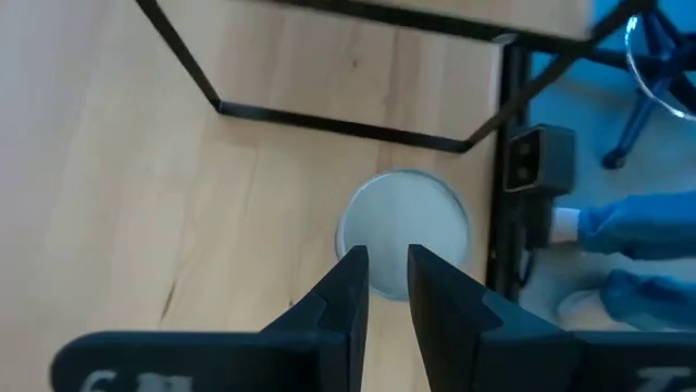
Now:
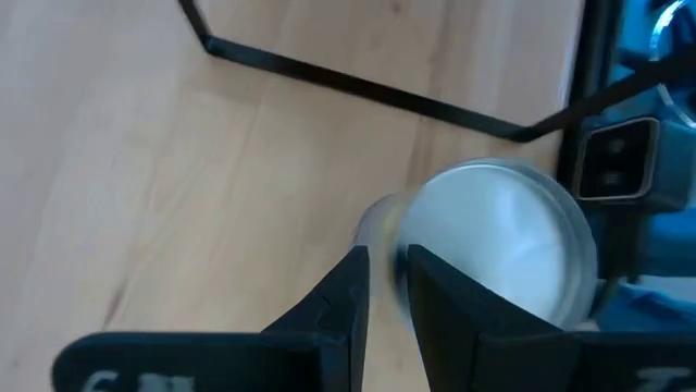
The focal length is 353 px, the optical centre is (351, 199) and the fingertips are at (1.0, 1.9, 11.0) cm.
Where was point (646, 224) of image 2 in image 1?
[549, 205]
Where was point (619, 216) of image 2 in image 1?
[531, 200]
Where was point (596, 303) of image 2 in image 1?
[525, 269]
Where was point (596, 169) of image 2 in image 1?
[514, 167]
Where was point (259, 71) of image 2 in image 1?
[258, 122]
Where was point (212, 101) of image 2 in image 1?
[225, 148]
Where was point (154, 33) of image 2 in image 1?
[179, 102]
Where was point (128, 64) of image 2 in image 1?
[163, 127]
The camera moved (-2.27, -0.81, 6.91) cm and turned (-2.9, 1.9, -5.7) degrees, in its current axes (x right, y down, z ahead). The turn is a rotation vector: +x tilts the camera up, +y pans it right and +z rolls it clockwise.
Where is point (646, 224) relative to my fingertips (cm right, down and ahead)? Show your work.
In image 1: (549, 205)
Lens distortion: small
Without the rotation = (549, 205) rotated by (2.9, -1.9, 5.7) degrees = (533, 206)
Shift in x = 533 − 646 = -113 px
Pixels from centre = 533 − 351 = 182 px
Depth = (focal length × move right − pixels from centre × move ahead) ÷ shift = (353 × (-2.27) − 182 × 6.91) ÷ (-113) = (-801.31 − 1257.62) ÷ (-113) = -2058.93 ÷ (-113) = 18.2 cm
Right of the camera ≈ 15.5 cm
Down from the camera ≈ 1.3 cm
From the fingertips = (right, down, depth) − fingertips = (15.5, 1.3, 18.2) − (1.0, 1.9, 11.0) = (14.5, -0.6, 7.2) cm
Would closing now pinch that exact spot? no
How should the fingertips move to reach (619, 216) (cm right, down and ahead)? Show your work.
In image 1: (531, 200)
Lens distortion: small
Without the rotation = (531, 200) rotated by (2.9, -1.9, 5.7) degrees = (516, 199)
Shift in x = 516 − 619 = -103 px
Pixels from centre = 516 − 351 = 165 px
Depth = (focal length × move right − pixels from centre × move ahead) ÷ shift = (353 × (-2.27) − 165 × 6.91) ÷ (-103) = (-801.31 − 1140.15) ÷ (-103) = -1941.46 ÷ (-103) = 18.8 cm
Right of the camera ≈ 14.5 cm
Down from the camera ≈ 0.9 cm
From the fingertips = (right, down, depth) − fingertips = (14.5, 0.9, 18.8) − (1.0, 1.9, 11.0) = (13.5, -1.0, 7.8) cm
Would closing now pinch that exact spot? no
